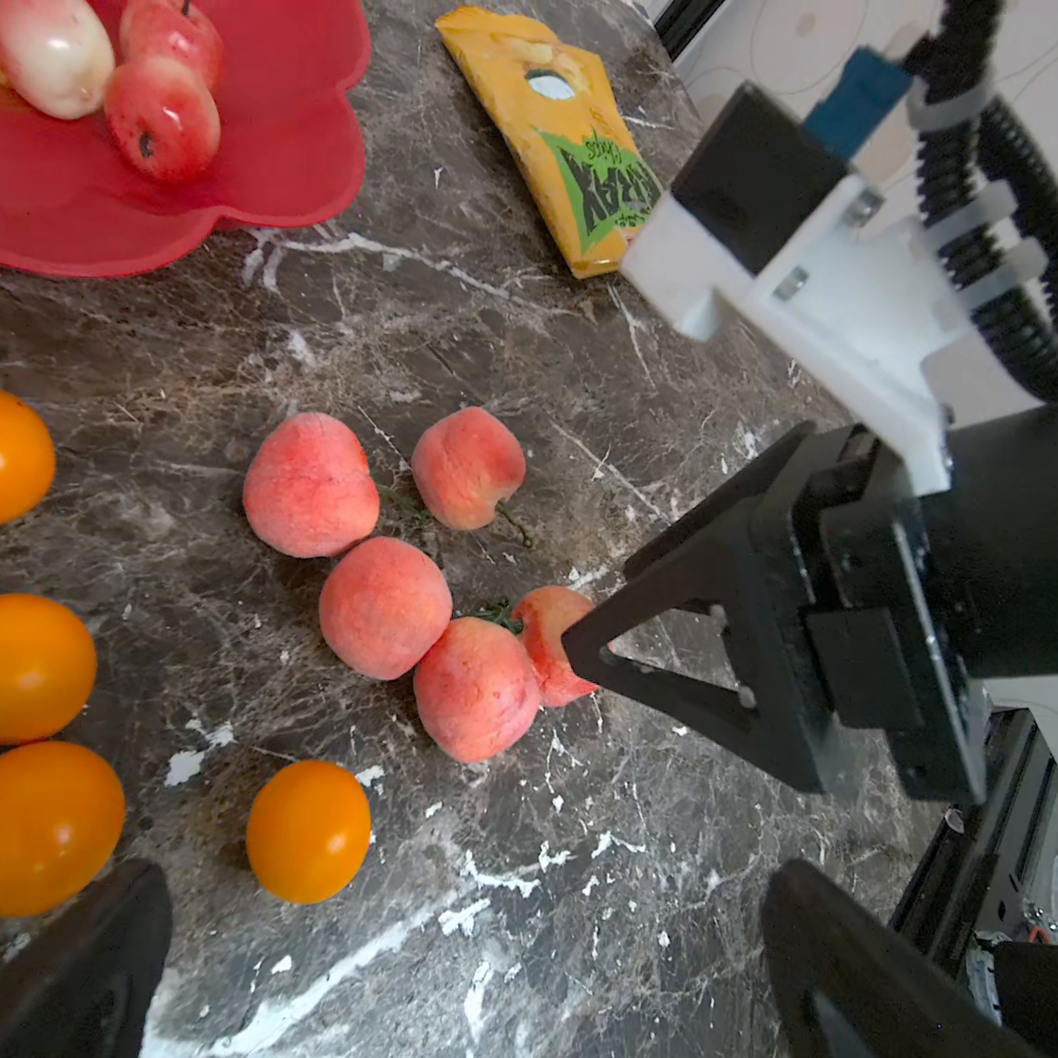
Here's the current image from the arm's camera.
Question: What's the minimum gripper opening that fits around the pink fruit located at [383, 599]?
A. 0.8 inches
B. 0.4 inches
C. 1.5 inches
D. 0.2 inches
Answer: C. 1.5 inches

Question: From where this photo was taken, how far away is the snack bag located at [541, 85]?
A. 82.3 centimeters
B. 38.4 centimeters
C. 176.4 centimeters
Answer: B. 38.4 centimeters

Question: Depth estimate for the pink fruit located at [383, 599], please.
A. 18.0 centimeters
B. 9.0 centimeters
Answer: A. 18.0 centimeters

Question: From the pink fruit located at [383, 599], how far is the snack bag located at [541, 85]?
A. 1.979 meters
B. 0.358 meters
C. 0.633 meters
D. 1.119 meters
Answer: B. 0.358 meters

